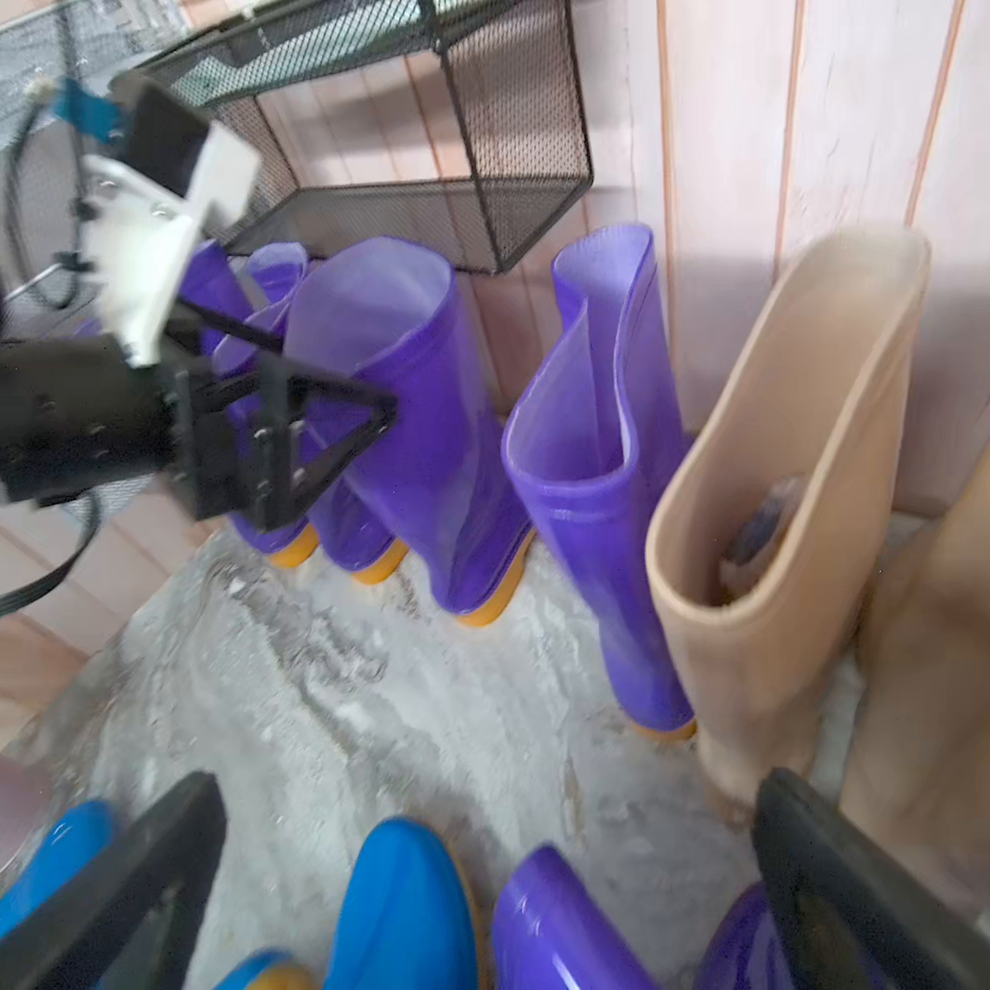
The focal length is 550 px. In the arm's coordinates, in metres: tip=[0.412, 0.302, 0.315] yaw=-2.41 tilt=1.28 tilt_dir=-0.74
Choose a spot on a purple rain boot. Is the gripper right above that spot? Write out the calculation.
Purple rain boot: pixel (384, 283)
Going straight down, the gripper lands at: (623, 953)
Gap right in the image ≈ -0.078 m
Gap up in the image ≈ 0.284 m
Image right, in the arm's axes = (cos(yaw), sin(yaw)) = (cos(-2.41), sin(-2.41)) = (-0.744, -0.668)
Image up, in the arm's axes = (-sin(yaw), cos(yaw)) = (0.668, -0.744)
Move = gap right × image right + gap up × image up = -0.078 × (-0.744, -0.668) + 0.284 × (0.668, -0.744) = (0.248, -0.159) m
Target = tip + move = (0.412, 0.302) + (0.248, -0.159) = (0.660, 0.143) m
Length of the move = √(0.248² + (-0.159)²) = 0.295 m
Lined up (within 0.02 m)? 0.295 ≥ 0.02, so no
